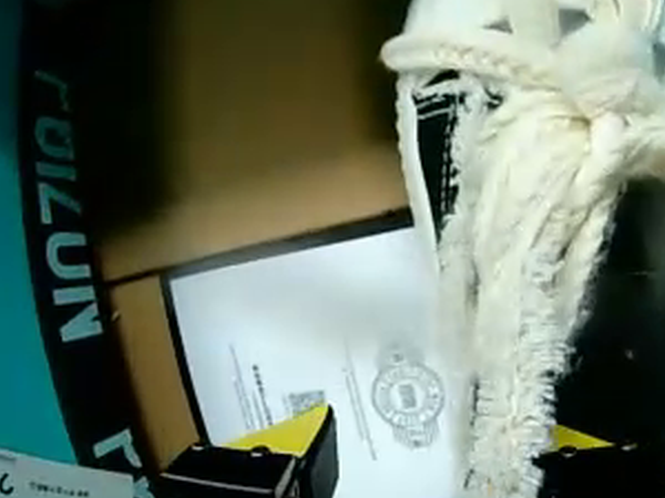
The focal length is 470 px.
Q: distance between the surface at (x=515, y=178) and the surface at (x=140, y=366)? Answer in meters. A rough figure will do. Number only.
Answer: 0.17
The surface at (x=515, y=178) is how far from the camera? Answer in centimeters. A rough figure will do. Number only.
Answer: 7
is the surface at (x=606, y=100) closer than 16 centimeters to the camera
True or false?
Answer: true
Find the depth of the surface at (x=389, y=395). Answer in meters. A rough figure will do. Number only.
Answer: 0.16
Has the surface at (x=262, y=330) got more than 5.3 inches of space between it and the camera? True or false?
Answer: true
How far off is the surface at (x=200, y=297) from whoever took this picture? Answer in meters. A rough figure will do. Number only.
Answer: 0.18
